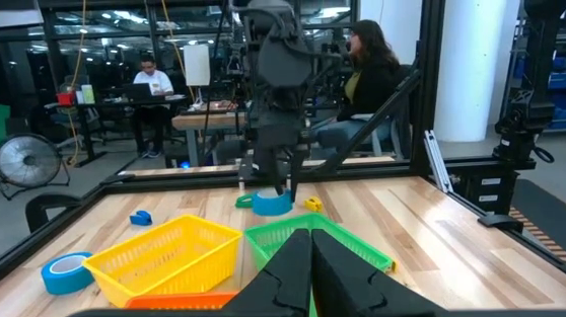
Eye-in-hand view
On which side should I place a label so it sits over the blue tape roll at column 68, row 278, left or right? Format: JSON
=> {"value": "left"}
Would shoving the blue tape roll rightward bring it closer to the middle of the picture? Format: JSON
=> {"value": "yes"}
